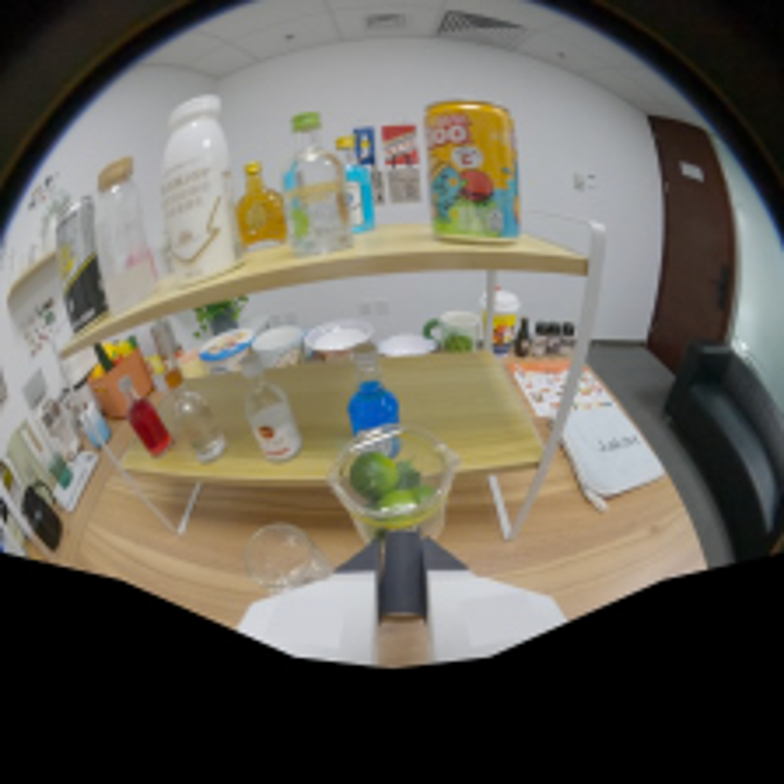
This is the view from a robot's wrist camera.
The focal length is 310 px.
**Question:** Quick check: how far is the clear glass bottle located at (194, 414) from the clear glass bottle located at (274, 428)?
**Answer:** Roughly 3 inches in a straight line.

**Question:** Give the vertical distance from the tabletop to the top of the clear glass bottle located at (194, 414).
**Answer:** Its top is 9 inches up.

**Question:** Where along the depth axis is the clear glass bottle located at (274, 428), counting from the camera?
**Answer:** About 9 inches.

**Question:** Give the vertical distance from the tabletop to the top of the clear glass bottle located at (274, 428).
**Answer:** It reaches 9 inches.

